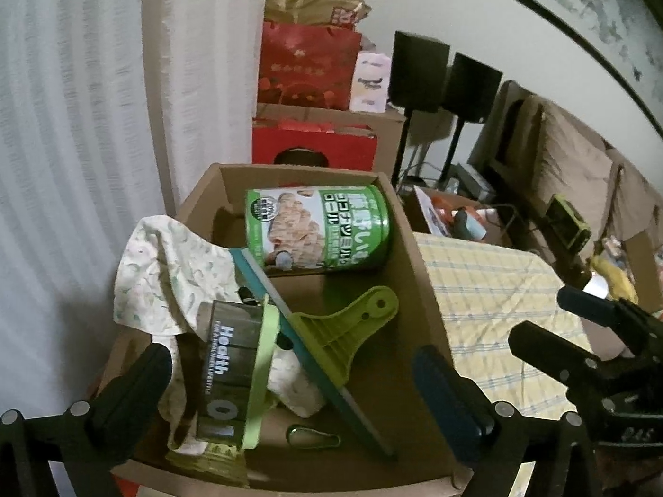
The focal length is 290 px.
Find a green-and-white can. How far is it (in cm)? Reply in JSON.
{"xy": [300, 230], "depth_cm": 28.0}
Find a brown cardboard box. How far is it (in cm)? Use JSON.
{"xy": [387, 125], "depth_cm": 62.8}
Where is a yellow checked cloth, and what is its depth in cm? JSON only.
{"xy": [487, 288], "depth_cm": 35.5}
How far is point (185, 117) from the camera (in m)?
0.265
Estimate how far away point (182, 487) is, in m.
0.115
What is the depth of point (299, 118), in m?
0.623
